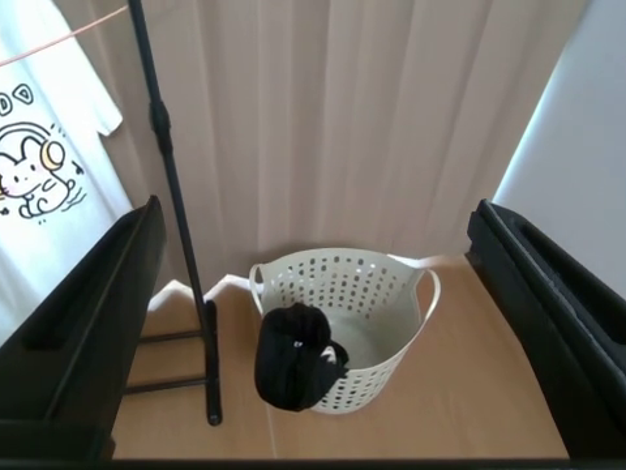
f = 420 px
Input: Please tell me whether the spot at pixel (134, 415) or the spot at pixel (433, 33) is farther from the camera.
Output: The spot at pixel (134, 415) is deeper.
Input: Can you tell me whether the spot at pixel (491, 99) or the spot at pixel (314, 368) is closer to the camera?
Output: That would be the spot at pixel (314, 368).
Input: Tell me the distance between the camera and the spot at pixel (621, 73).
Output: Around 988 millimetres.
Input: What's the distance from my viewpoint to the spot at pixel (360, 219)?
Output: Roughly 1352 millimetres.
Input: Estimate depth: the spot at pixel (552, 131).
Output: It's roughly 1198 millimetres from the lens.
